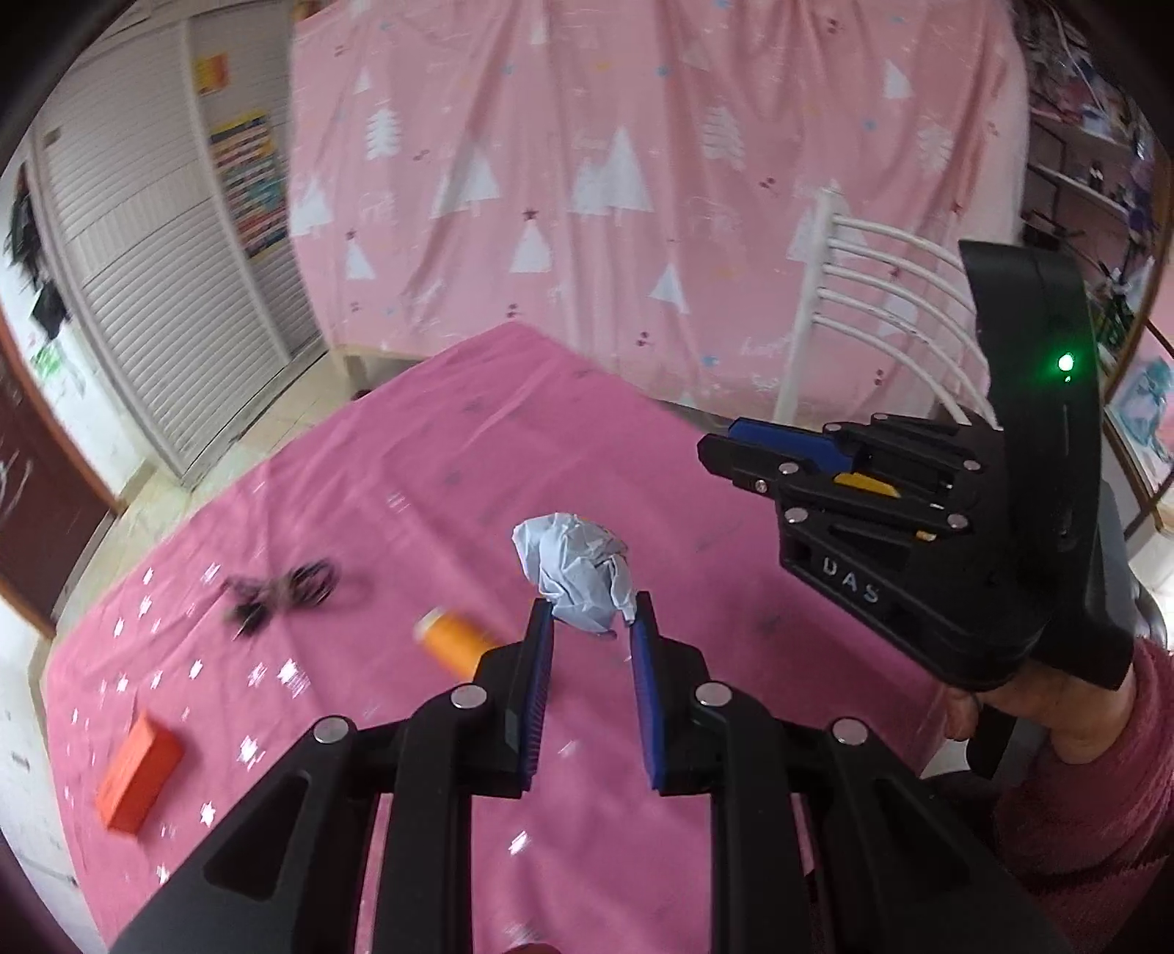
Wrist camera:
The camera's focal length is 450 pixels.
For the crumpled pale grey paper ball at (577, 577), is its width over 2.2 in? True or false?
false
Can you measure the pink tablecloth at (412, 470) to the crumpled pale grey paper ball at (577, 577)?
roughly 7.2 in
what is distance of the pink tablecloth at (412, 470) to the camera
10.0 in from the camera.
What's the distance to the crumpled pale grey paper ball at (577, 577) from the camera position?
Around 4.2 in.
